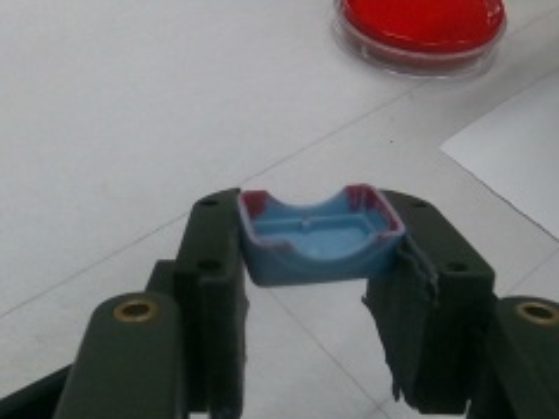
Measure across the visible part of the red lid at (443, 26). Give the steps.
Real span ≈ 6.6 cm
Edge pixels: (355, 26), (500, 26)
Span in the image = 500 - 355 = 145 px
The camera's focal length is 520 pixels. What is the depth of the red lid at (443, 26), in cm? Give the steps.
Distance = focal length × real span / span in the image = 520 × 6.6 / 145 = 23.7 cm
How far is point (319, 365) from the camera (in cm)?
15.0
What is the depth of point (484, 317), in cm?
8.4
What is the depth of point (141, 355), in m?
0.068
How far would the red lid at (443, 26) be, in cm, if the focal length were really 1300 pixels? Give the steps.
Distance = focal length × real span / span in the image = 1300 × 6.6 / 145 = 59.2 cm
